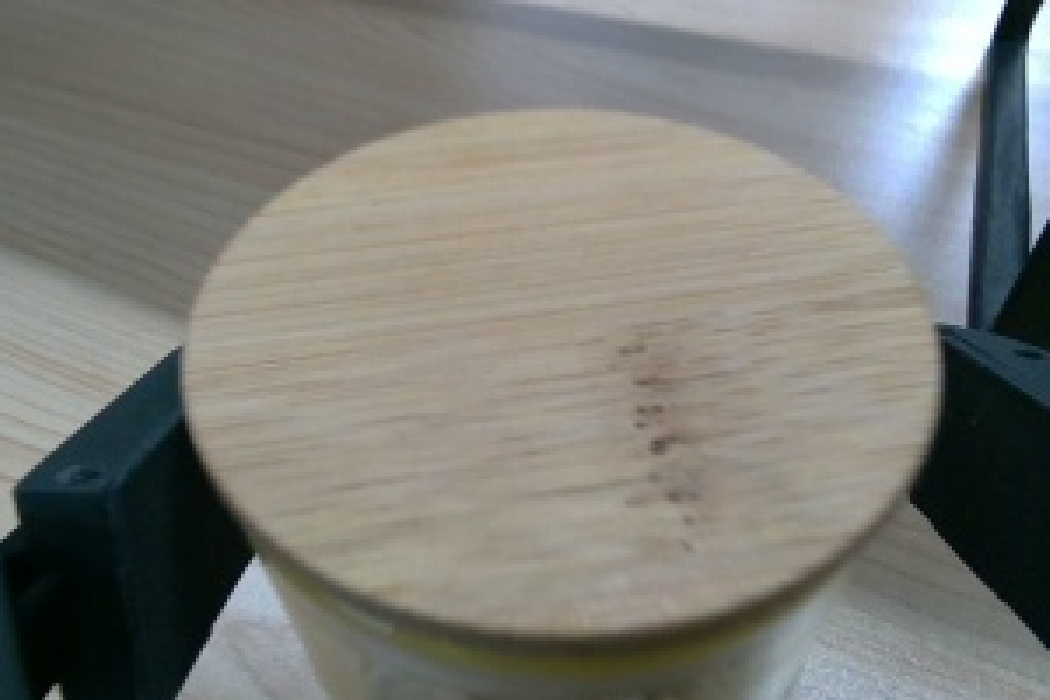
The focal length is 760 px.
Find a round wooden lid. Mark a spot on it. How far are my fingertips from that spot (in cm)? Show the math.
Where the fingertips would meet: pixel (589, 361), depth ≈ 11.2 cm
Round wooden lid: pixel (561, 372), depth ≈ 6.4 cm
Forward = object depth - fingertip depth = 6.4 - 11.2 = -4.8 cm
Right of the fingertips ≈ -0.6 cm
Down from the fingertips ≈ -0.2 cm
Distance = √(forward² + right² + down²) = √((-4.8)² + (-0.6)² + (-0.2)²) = 4.8 cm
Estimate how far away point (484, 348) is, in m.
0.066
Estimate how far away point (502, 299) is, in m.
0.071
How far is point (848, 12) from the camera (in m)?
0.329
